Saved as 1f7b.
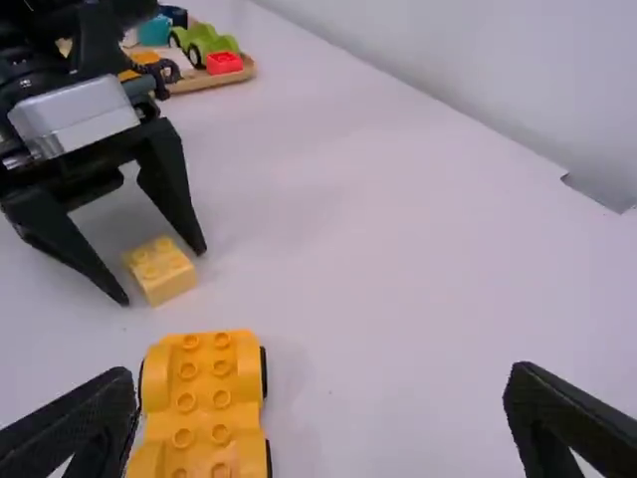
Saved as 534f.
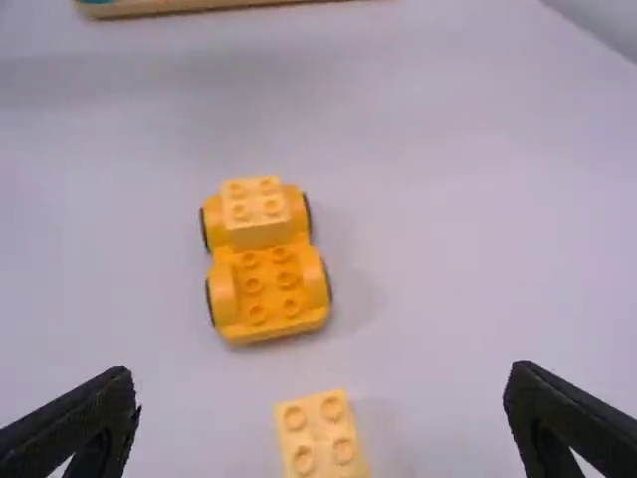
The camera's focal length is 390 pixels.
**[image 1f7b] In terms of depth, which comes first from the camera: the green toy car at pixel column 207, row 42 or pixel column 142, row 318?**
Pixel column 142, row 318

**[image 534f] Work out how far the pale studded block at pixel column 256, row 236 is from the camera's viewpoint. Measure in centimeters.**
About 20.3 centimeters

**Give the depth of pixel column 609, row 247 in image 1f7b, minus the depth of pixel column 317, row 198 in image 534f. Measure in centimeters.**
6.1 centimeters

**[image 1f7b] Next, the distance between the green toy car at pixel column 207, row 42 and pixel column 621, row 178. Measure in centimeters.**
About 49.5 centimeters

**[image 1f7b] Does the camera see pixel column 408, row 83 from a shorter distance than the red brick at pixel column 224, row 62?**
No

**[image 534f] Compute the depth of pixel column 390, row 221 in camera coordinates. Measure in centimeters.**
About 25.6 centimeters

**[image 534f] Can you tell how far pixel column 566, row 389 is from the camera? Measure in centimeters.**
About 7.5 centimeters

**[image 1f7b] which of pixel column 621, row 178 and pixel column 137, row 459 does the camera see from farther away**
Pixel column 621, row 178

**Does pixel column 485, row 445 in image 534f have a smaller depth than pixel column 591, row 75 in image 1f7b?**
Yes

